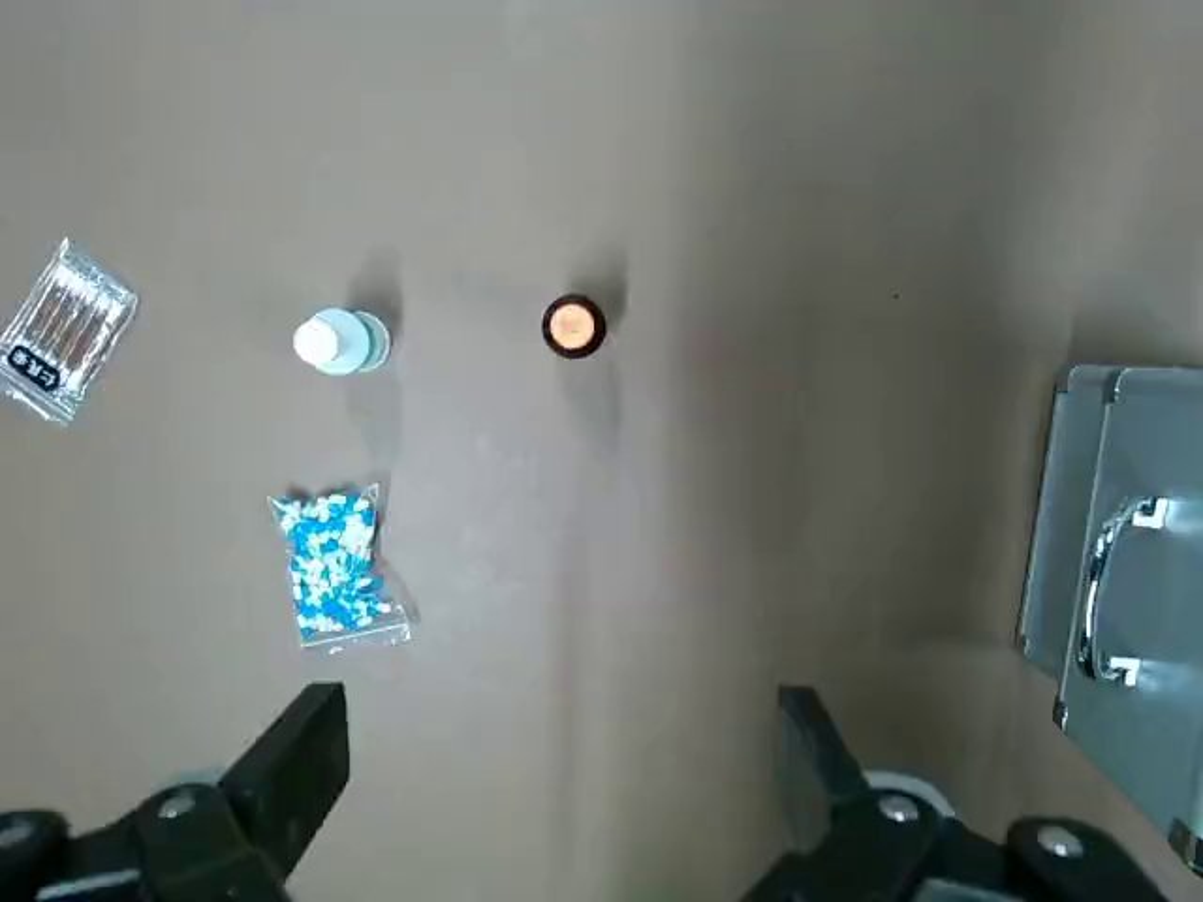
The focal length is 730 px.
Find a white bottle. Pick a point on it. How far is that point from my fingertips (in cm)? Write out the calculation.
Where the fingertips would meet: pixel (566, 698), depth ≈ 15.6 cm
White bottle: pixel (341, 342), depth ≈ 48.6 cm
Ahead = object depth - fingertip depth = 48.6 - 15.6 = 33.0 cm
Right of the fingertips ≈ -16.8 cm
Down from the fingertips ≈ -13.0 cm
Total distance = sqrt(ahead^2 + right^2 + down^2) = sqrt(33.0^2 + (-16.8)^2 + (-13.0)^2) = 39.2 cm
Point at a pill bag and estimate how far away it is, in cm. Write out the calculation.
Position in the image: (344, 602)
Edge pixels: (324, 494), (356, 643)
Span in pixels = sqrt((356 - 324)^2 + (643 - 494)^2) = 152 px
Physical span ≈ 12.9 cm
Distance = focal length * physical span / span in pixels = 730 * 12.9 / 152 = 62.0 cm
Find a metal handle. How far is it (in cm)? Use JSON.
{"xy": [1147, 512], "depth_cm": 39.8}
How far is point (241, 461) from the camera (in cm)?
58.7
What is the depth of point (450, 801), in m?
0.636
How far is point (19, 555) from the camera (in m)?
0.597
